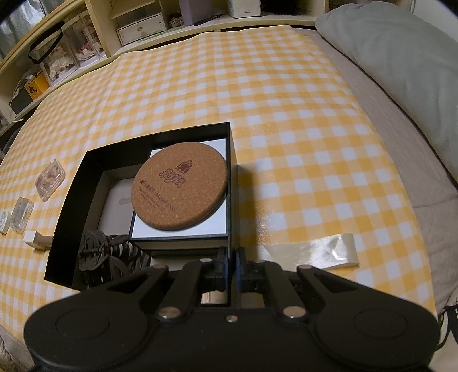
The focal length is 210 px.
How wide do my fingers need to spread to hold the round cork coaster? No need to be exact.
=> 4 in
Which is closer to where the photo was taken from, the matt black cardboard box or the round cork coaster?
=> The round cork coaster
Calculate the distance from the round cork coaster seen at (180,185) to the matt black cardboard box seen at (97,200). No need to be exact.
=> 6 in
